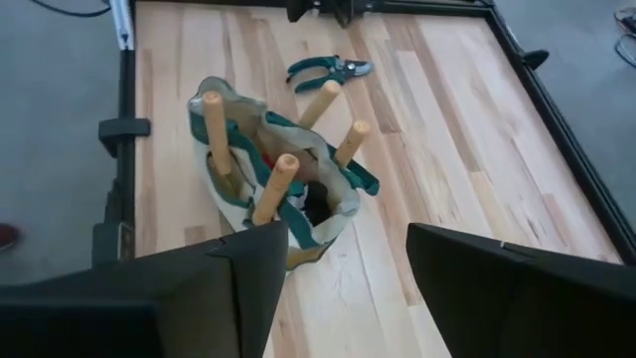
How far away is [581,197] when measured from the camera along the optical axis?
0.564 m

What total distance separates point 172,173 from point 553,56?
9.438 feet

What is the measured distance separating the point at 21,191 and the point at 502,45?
5.157ft

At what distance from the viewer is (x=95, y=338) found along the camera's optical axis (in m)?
0.035

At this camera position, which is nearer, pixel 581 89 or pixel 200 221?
pixel 200 221

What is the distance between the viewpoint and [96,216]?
1.158 m

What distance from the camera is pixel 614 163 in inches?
78.92

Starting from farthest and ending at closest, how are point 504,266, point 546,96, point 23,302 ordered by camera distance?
point 546,96 > point 504,266 > point 23,302

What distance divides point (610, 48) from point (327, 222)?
3.430 metres

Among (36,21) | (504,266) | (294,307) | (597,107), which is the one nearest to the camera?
(504,266)

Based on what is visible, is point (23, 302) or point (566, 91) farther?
point (566, 91)

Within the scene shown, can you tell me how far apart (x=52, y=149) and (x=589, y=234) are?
5.413 ft

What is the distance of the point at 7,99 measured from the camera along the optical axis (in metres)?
1.267

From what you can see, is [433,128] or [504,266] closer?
[504,266]

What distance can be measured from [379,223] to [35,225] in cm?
125.6

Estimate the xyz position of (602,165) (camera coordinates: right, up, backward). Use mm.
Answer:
(1766, 91, -1974)

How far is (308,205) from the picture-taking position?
0.340 meters

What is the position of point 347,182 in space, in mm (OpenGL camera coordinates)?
(29, -2, -327)

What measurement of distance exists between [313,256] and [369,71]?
15.41 inches

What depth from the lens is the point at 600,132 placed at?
210.3cm

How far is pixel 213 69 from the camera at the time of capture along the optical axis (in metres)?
0.506

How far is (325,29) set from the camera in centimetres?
60.2

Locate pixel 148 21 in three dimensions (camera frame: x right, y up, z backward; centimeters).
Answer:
(-27.6, 25.8, -51.8)
